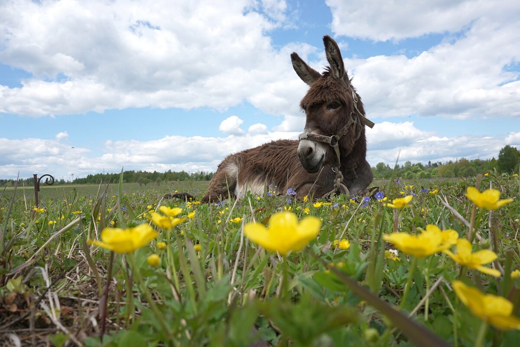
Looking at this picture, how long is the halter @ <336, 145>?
0.52 m
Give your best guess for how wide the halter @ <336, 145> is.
0.28 m
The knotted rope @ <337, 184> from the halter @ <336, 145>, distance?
0.18 m
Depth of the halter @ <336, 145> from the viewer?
1.78 m
